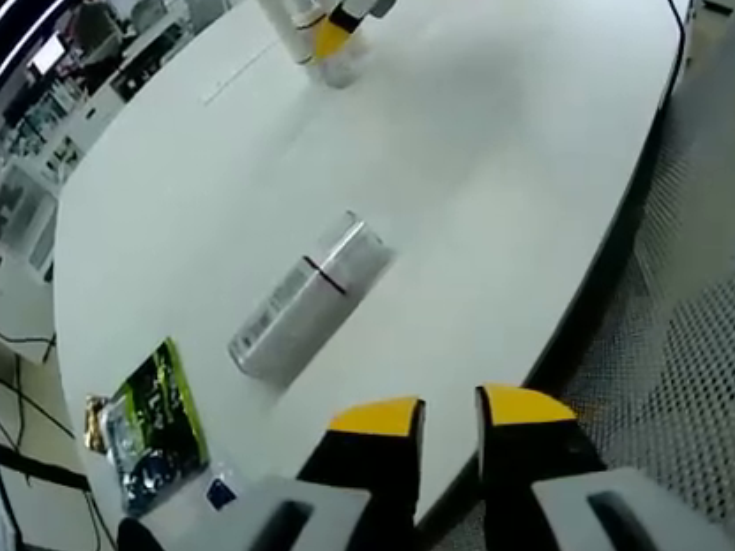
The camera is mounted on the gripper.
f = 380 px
Q: Tell me the distance from the viewpoint to the spot at pixel (386, 53). In millimeters, please.
A: 362 mm.
Q: Tell me the distance from the viewpoint to the spot at pixel (428, 221). In millimeters, please.
A: 239 mm.
Q: Tell me the distance from the viewpoint to the spot at pixel (197, 424). In millimeters, please.
A: 246 mm.
Q: Tell me the distance from the viewpoint to the spot at pixel (723, 128). In millimeters, please.
A: 122 mm.
Q: Tell me the distance from the viewpoint to the spot at pixel (168, 6). In millimeters, please.
A: 2472 mm.
Q: Tell me the distance from the viewpoint to the spot at pixel (311, 341). In millimeters, please.
A: 233 mm.
Q: How far do you reckon the spot at pixel (428, 221) is from the spot at pixel (723, 128) in millimeters?
A: 197 mm.
Q: What is the true 3D distance from the spot at pixel (523, 161) to the spot at pixel (311, 341) in millimeters?
A: 184 mm.
